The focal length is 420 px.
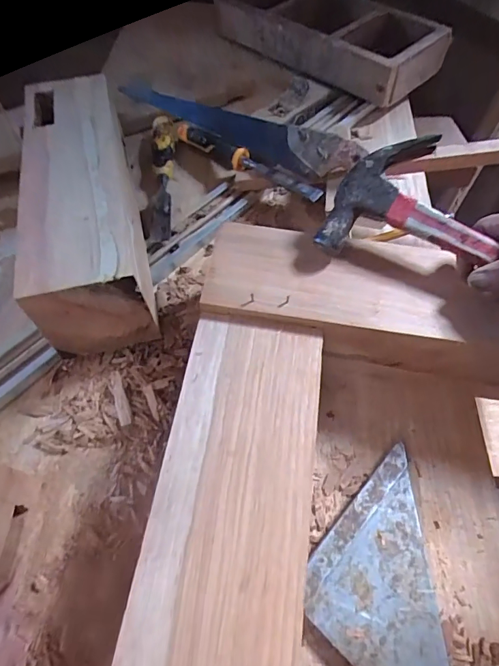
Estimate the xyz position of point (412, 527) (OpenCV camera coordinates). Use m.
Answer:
(0.141, 0.169, 0.363)

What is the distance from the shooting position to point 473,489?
0.389 m

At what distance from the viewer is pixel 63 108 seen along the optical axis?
0.490m

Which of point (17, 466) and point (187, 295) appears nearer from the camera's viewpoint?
point (17, 466)

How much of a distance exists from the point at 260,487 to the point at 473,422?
9.87 inches

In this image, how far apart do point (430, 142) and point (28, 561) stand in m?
0.503

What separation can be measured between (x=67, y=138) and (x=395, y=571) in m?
0.529

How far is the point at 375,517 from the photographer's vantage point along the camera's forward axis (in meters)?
0.365

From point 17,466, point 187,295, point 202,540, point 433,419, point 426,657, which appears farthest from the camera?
point 187,295

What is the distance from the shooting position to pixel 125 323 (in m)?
0.404

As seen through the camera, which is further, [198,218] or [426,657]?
[198,218]

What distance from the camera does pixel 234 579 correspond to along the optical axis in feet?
0.901

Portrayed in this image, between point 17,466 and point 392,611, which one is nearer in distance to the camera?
point 392,611

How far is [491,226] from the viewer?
14.23 inches

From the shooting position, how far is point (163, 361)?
0.436 metres

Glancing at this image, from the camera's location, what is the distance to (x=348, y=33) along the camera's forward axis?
0.648 metres

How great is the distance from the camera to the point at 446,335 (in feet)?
1.178

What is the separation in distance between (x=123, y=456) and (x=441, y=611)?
11.92 inches

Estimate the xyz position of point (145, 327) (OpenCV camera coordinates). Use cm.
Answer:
(-10.3, -0.6, 41.5)

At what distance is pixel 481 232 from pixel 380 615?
0.325m

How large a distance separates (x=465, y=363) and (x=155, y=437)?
0.299 metres

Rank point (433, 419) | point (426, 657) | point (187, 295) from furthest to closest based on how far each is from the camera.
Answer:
point (187, 295), point (433, 419), point (426, 657)

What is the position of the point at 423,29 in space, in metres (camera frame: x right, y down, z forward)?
(0.267, -0.466, 0.644)
